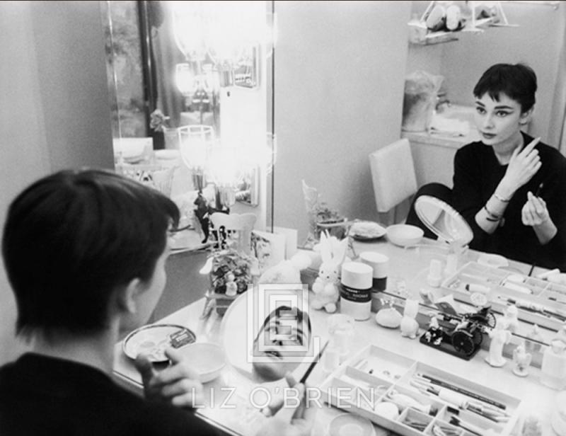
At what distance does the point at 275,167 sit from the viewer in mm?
1615

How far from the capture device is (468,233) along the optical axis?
130 cm

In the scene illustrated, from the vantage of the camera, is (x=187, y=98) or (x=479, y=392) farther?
(x=187, y=98)

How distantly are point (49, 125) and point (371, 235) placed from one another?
101 cm

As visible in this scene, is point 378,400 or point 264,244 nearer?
point 378,400

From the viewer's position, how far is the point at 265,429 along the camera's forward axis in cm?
94

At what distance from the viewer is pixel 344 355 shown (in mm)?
1205

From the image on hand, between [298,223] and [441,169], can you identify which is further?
[298,223]

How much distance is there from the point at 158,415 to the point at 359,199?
0.91m

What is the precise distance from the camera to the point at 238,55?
1.62m

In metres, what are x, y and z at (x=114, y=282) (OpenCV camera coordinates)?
(-0.22, 0.08, 0.72)

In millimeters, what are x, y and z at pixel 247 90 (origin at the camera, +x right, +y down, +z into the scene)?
(-101, -370, 1613)

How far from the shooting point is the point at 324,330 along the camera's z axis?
133 cm

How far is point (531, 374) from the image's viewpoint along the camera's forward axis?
3.84ft

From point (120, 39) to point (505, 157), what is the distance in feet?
3.80

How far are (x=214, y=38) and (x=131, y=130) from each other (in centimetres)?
39

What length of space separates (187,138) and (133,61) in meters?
0.28

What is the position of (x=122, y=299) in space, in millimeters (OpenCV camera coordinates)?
(-215, 110, 748)

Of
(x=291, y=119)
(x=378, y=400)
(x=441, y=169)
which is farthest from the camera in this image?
(x=291, y=119)

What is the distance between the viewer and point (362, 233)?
4.88ft

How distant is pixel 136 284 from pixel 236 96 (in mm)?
1010

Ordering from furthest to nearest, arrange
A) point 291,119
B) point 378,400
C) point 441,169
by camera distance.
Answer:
point 291,119
point 441,169
point 378,400

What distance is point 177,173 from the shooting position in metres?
1.80
